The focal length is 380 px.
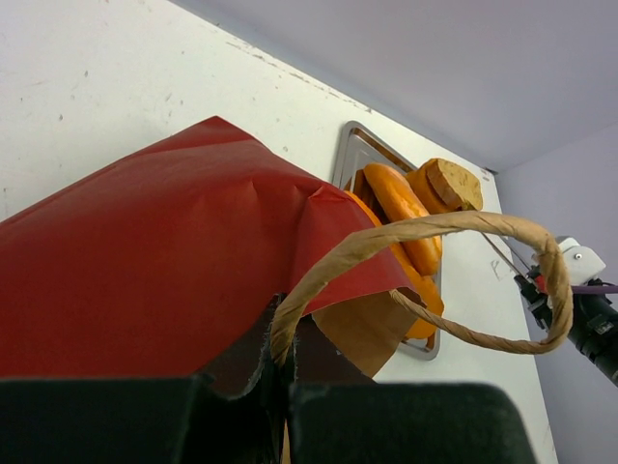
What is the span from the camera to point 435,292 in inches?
21.80

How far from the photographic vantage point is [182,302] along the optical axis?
15.3 cm

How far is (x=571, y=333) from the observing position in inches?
16.33

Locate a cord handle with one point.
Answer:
(463, 224)

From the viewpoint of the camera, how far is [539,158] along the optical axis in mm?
916

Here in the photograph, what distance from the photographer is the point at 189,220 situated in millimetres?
163

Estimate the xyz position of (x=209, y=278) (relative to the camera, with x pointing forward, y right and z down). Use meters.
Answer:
(0.155, -0.044, 0.018)

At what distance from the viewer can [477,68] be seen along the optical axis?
0.65 m

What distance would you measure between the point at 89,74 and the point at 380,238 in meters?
0.43

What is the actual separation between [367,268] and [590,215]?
2.938 ft

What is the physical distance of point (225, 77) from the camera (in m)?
0.51

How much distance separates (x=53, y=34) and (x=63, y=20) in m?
0.02

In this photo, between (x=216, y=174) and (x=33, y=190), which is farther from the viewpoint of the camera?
(x=33, y=190)

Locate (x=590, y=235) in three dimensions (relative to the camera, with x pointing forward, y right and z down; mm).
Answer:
(796, 589, 1)

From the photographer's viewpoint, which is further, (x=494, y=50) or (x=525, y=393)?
(x=494, y=50)

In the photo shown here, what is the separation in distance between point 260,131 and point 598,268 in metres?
0.43

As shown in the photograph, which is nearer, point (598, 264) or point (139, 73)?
point (598, 264)

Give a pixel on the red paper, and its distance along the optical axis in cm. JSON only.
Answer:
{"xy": [145, 261], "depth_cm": 15.9}

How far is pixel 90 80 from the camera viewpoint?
1.283 ft
